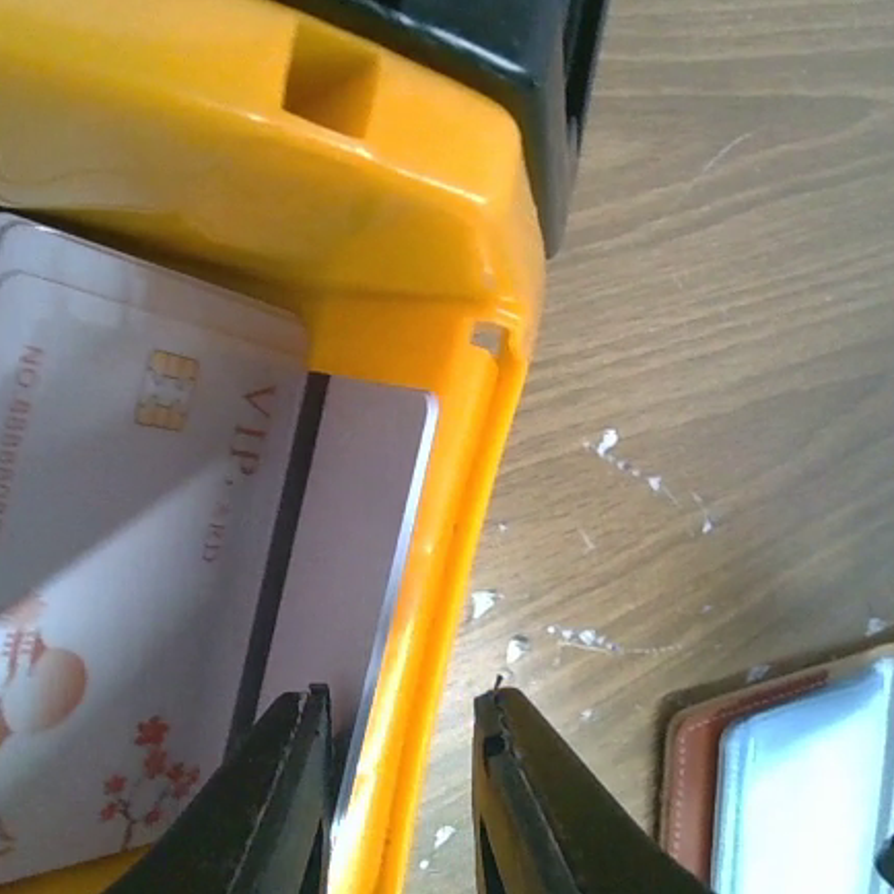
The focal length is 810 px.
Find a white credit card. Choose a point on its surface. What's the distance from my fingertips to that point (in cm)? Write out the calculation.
Where the fingertips would meet: pixel (401, 739), depth ≈ 9.5 cm
White credit card: pixel (101, 487), depth ≈ 11.5 cm
Ahead = object depth - fingertip depth = 11.5 - 9.5 = 2.0 cm
Right of the fingertips ≈ -4.3 cm
Down from the fingertips ≈ -2.9 cm
Distance = √(ahead² + right² + down²) = √(2.0² + (-4.3)² + (-2.9)²) = 5.6 cm
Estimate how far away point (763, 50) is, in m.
0.182
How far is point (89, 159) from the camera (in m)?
0.071
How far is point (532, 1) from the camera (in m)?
0.066
